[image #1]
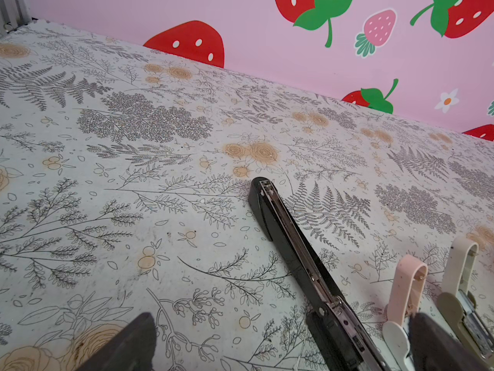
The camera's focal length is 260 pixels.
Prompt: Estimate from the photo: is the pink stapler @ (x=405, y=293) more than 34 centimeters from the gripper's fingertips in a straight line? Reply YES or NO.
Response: NO

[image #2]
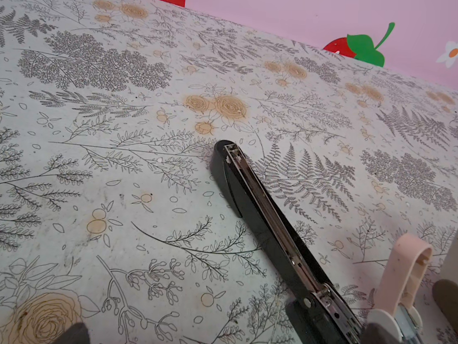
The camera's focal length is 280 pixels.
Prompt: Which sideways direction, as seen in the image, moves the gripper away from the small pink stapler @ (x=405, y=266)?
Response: left

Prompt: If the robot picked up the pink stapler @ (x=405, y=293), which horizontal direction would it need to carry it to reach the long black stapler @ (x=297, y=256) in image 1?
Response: left

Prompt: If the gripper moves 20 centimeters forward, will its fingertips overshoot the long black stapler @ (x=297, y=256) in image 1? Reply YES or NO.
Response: YES

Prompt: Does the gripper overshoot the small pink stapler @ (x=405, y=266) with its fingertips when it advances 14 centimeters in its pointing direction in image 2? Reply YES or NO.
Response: YES

